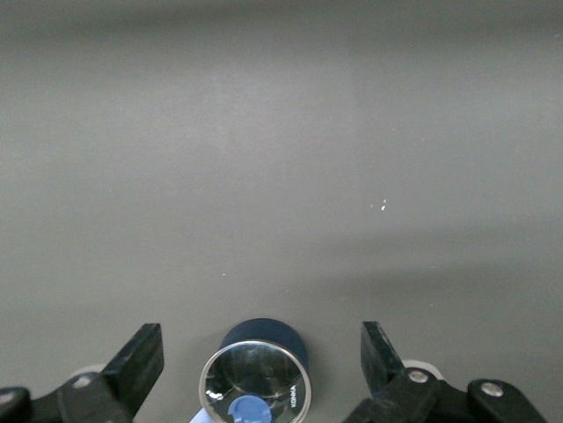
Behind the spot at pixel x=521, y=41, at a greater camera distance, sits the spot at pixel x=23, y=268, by 117mm.
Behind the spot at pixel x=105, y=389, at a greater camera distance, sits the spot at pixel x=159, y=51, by 427mm.
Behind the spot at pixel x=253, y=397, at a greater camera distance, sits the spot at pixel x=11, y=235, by 125mm.
